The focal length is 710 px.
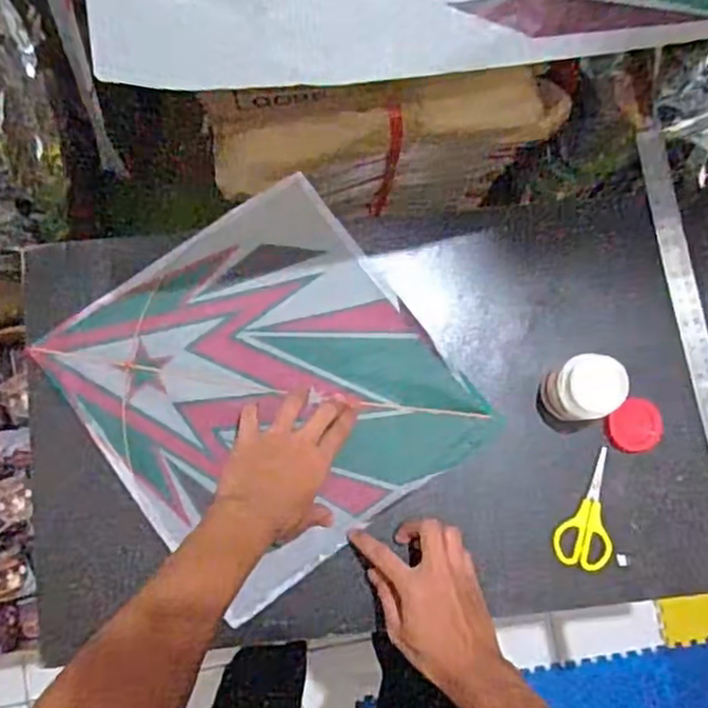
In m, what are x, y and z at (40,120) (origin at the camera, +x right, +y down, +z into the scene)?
(-0.301, -0.224, 0.680)

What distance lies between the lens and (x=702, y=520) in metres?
0.686

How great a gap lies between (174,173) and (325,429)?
36.7 cm

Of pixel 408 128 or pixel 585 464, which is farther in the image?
pixel 408 128

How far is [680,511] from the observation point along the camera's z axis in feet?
2.251

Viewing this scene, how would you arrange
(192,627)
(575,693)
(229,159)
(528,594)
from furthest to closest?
1. (575,693)
2. (229,159)
3. (528,594)
4. (192,627)

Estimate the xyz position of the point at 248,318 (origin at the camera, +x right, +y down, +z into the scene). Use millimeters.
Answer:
(-104, -35, 698)

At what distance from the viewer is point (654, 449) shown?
0.687 m

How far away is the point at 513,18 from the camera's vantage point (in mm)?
426

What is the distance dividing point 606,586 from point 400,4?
1.763 ft

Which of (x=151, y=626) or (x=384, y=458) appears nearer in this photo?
(x=151, y=626)

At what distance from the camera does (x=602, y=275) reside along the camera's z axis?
712mm

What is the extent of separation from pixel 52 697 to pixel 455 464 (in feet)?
1.373

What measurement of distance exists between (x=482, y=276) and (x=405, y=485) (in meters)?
0.220

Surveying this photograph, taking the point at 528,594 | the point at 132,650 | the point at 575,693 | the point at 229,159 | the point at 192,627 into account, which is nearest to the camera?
the point at 132,650

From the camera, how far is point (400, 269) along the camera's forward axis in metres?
0.708

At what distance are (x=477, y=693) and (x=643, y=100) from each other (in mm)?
614

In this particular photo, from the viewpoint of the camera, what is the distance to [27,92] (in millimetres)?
654

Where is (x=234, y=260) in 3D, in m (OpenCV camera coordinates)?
(-0.119, -0.093, 0.705)

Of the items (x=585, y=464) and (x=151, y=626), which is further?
(x=585, y=464)

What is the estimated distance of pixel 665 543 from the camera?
26.80 inches

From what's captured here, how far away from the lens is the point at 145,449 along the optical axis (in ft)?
2.203

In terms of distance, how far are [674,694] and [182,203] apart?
1.261 meters
